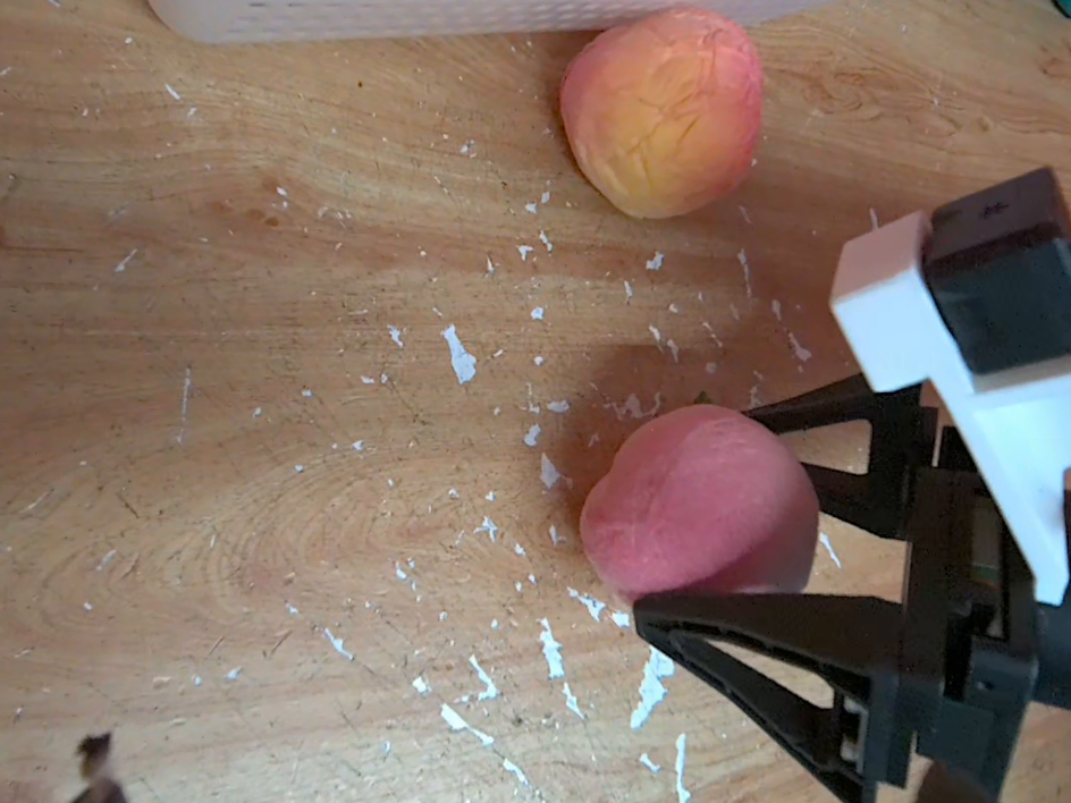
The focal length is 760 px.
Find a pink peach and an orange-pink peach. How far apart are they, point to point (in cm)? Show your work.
Pink peach: pixel (699, 506), depth ≈ 23.3 cm
Orange-pink peach: pixel (662, 113), depth ≈ 25.7 cm
Difference across the image ≈ 12.0 cm
Depth difference = 25.7 - 23.3 = 2.4 cm
Distance = sqrt(difference across the image^2 + depth difference^2) = sqrt(12.0^2 + 2.4^2) = 12.2 cm
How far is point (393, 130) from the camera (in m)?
0.27
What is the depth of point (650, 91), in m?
0.26
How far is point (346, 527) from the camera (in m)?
0.25
